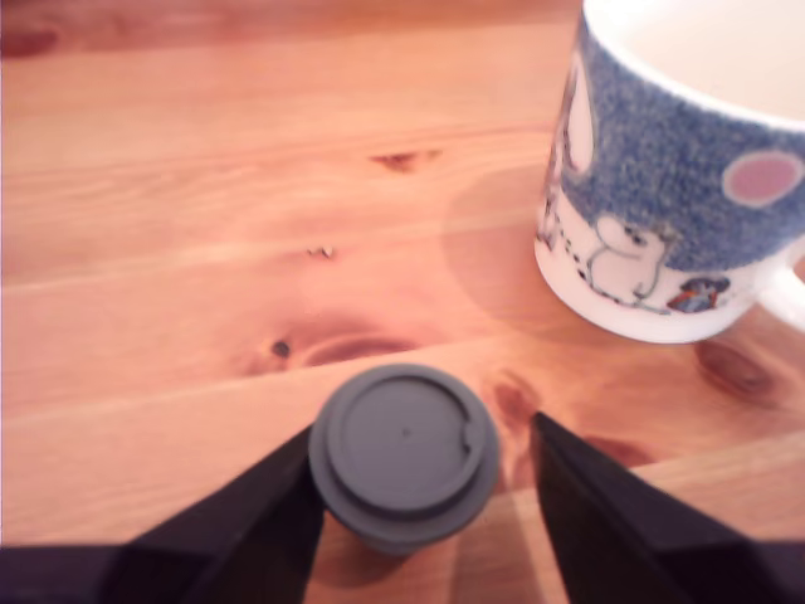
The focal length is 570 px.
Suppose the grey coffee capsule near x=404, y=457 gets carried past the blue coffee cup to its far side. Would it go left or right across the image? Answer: right
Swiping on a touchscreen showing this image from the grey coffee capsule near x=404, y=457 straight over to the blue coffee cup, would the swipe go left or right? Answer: right
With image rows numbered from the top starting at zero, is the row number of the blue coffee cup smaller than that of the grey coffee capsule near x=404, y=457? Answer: yes
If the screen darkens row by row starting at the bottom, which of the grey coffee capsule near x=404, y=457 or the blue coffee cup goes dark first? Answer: the grey coffee capsule
